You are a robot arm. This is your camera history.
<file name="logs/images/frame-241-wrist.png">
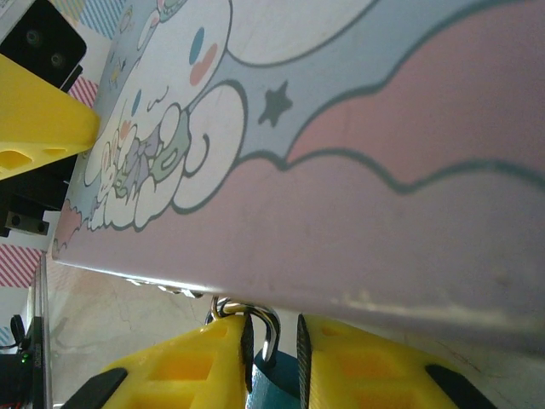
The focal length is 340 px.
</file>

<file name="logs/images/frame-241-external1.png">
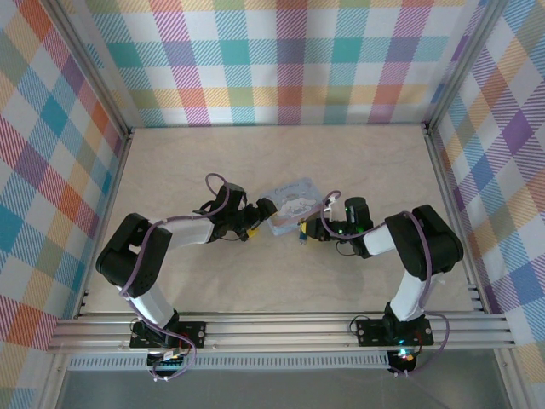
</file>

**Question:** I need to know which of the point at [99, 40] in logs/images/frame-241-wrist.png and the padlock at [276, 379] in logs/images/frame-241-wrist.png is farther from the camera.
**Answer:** the point at [99, 40] in logs/images/frame-241-wrist.png

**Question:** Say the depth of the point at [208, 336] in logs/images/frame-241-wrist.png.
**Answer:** 3.0 inches

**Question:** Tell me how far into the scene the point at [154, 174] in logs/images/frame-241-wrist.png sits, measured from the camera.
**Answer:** 2.6 inches

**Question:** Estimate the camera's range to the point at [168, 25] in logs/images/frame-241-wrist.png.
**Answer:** 3.4 inches

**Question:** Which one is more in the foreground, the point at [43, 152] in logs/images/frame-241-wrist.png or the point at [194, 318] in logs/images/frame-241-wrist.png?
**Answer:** the point at [43, 152] in logs/images/frame-241-wrist.png

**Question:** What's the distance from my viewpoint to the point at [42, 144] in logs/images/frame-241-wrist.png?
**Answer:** 4.5 inches

